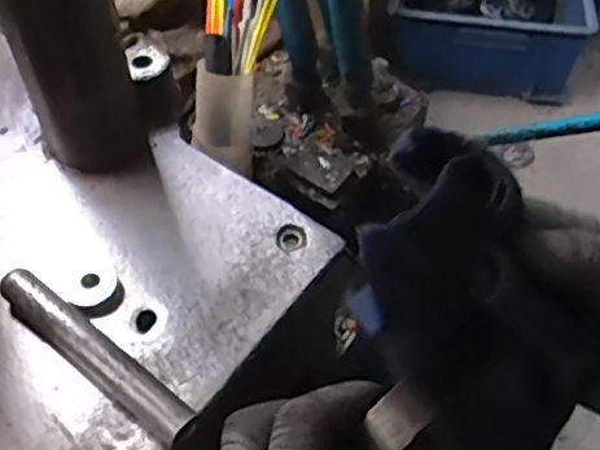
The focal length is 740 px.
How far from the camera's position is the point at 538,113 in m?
1.14

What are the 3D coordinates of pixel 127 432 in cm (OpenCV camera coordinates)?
(-9.2, 11.1, 39.6)

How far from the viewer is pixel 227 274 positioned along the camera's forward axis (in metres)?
0.46

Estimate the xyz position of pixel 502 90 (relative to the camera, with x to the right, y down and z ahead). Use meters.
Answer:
(0.312, -0.207, 1.127)

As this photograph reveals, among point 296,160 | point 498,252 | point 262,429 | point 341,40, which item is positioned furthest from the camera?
point 296,160

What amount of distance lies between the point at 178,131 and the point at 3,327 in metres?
0.17

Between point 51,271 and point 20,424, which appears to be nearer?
point 20,424

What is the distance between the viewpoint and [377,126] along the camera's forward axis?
2.069 feet

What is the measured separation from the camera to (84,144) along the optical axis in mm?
485

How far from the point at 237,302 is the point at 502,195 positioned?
214 mm

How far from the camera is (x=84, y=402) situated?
404 millimetres

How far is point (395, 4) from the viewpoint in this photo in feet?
3.52

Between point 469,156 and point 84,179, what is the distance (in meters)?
0.30

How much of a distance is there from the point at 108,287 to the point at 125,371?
0.06 meters

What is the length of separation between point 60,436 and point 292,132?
327 mm

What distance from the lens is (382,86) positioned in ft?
2.19

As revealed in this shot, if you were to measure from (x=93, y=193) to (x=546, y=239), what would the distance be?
1.014 feet

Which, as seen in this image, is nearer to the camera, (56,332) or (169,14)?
(56,332)

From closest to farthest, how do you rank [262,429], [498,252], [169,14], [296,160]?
1. [498,252]
2. [262,429]
3. [296,160]
4. [169,14]

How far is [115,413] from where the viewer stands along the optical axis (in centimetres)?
40.1

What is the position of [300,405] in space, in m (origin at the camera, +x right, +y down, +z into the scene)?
(0.000, 0.074, 0.302)

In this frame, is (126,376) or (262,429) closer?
(262,429)

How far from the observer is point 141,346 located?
1.396 feet
